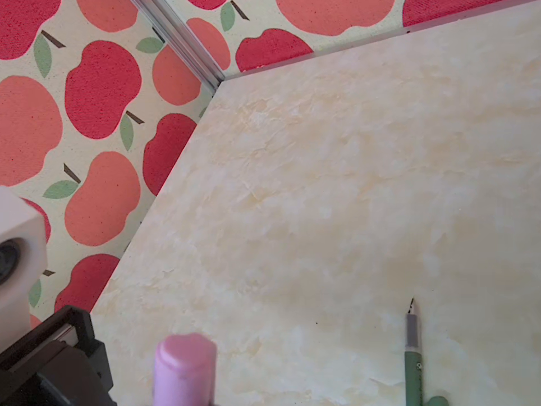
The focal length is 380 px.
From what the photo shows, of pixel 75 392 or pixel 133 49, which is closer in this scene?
pixel 75 392

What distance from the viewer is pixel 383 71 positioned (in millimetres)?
552

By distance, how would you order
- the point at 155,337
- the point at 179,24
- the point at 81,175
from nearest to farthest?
the point at 155,337 → the point at 81,175 → the point at 179,24

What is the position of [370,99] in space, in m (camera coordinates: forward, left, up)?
(0.535, -0.119, 0.124)

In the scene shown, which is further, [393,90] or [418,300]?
[393,90]

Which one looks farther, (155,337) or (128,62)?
(128,62)

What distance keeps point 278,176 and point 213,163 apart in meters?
0.164

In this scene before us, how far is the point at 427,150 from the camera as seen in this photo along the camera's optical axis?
1.468ft

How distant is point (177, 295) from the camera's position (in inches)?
21.04

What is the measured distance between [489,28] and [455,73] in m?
0.058

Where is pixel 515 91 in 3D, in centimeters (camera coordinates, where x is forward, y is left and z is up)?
(43.3, -22.3, 9.9)

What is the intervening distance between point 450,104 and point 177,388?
1.502 ft

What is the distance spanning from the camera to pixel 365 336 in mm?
372

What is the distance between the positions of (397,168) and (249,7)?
406mm

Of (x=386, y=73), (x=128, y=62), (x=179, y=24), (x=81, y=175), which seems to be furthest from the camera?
(x=179, y=24)

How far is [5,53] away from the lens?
0.552 metres

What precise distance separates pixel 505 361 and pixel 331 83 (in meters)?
0.402

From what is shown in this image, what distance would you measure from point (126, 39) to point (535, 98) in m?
0.643

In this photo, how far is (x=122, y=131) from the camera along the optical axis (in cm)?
72.5

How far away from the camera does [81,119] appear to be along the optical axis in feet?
2.164

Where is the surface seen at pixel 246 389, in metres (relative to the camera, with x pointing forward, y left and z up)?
(0.400, 0.029, -0.185)

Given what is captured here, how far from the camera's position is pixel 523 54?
0.449m

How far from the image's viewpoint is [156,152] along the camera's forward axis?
788 millimetres
